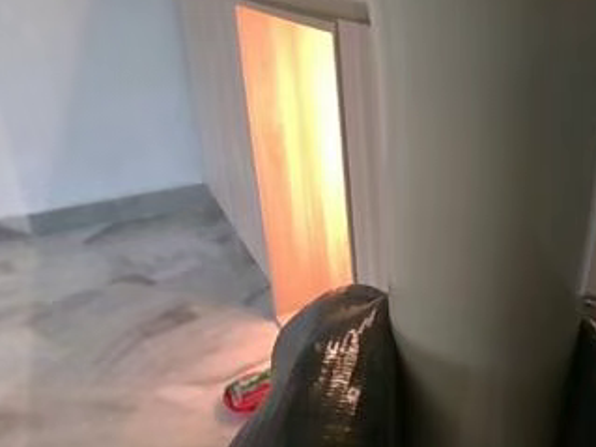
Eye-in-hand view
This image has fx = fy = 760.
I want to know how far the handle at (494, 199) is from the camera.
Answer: 6.6 centimeters.
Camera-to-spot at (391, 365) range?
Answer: 7.9 centimeters.
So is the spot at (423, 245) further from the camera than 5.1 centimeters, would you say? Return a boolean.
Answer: True
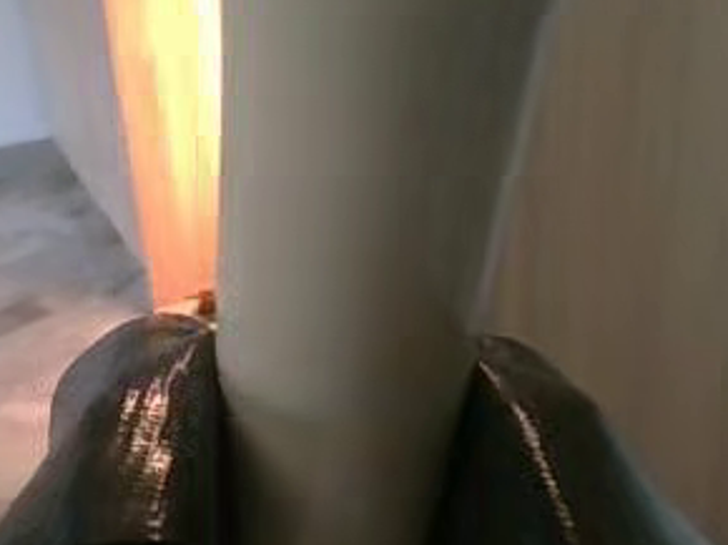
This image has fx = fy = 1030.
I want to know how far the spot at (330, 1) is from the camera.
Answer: 6.1 centimeters.
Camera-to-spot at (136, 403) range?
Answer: 7.5 centimeters.
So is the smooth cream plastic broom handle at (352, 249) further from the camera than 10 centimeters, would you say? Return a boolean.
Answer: False
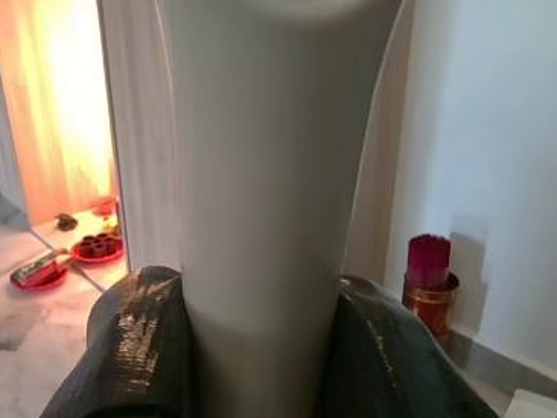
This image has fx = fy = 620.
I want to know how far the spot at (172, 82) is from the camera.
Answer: 6.7 centimeters.
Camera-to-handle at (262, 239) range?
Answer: 7.0 centimeters.
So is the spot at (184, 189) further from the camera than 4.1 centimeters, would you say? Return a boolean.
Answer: True
